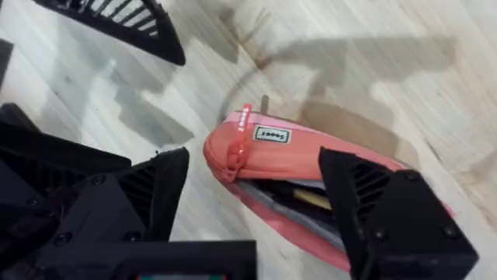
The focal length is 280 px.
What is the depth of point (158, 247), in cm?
10.4
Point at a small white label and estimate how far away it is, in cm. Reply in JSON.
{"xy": [266, 133], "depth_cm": 28.2}
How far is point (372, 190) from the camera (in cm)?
12.8
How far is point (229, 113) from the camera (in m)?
0.33
